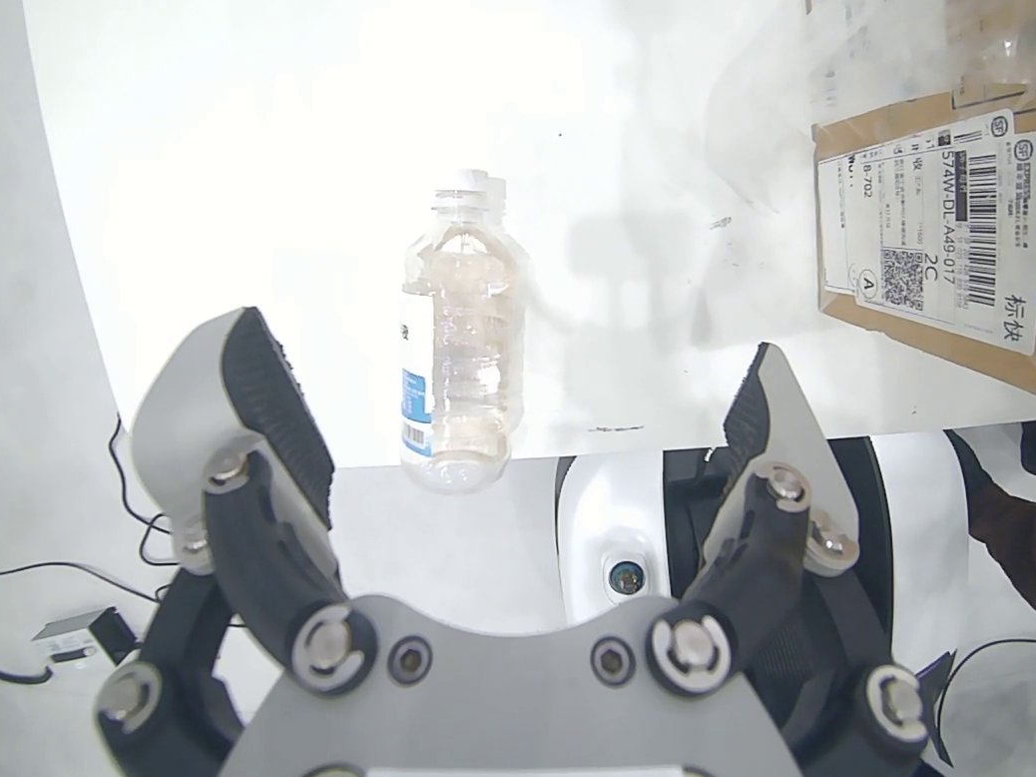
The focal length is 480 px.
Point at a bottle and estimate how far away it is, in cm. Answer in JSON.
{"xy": [460, 296], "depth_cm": 26.9}
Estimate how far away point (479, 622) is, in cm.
108.6
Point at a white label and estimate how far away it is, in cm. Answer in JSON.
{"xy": [930, 222], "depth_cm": 19.4}
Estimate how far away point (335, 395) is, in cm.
32.6
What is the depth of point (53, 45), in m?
0.295
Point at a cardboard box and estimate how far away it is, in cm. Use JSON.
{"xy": [1006, 24], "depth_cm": 14.4}
